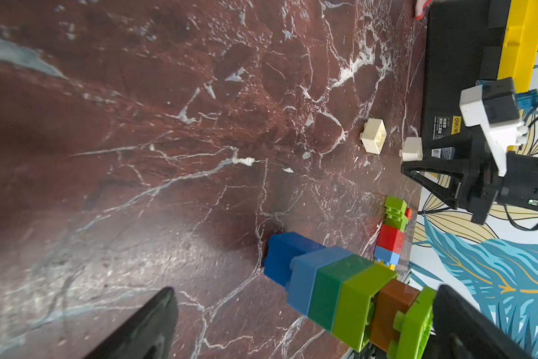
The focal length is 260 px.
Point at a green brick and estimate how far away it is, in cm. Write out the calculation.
Pixel: (335, 273)
Opposite edges: (312, 320), (354, 254)
Size in the image = √((354 - 312)² + (320 - 254)²) = 78 px
Actual size ≈ 5.4 cm
Distance = focal length × actual size / size in the image = 260 × 5.4 / 78 = 18.0 cm
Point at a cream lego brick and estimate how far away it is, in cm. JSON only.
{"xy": [374, 131], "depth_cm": 33.9}
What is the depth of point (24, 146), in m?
0.100
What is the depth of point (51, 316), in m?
0.114
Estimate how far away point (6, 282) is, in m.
0.101
